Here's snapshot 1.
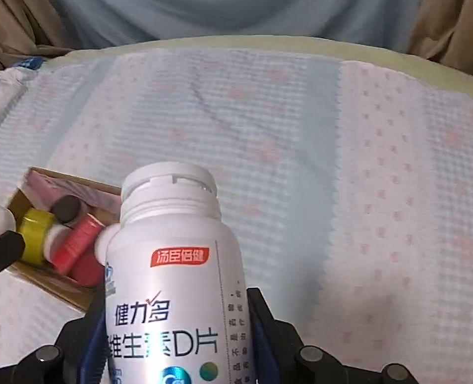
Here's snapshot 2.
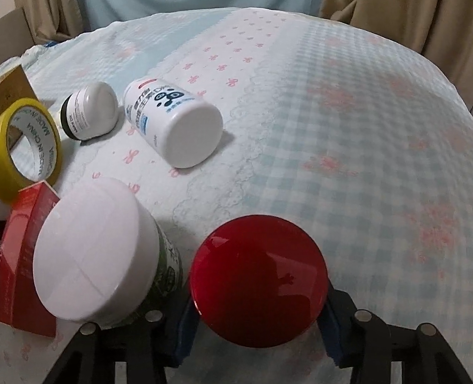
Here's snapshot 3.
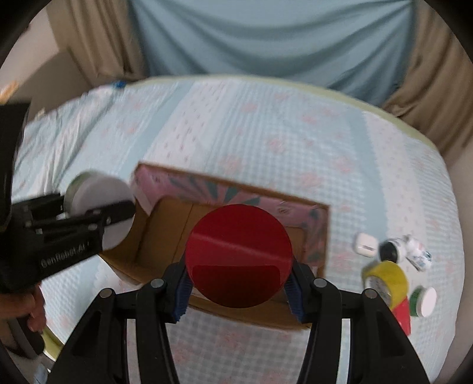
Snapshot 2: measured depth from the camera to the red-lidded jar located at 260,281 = 74 millimeters
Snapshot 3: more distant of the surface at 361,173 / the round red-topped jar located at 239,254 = The surface at 361,173
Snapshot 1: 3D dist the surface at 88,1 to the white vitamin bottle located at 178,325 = 1160 millimeters
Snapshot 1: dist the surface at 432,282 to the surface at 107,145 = 604 millimeters
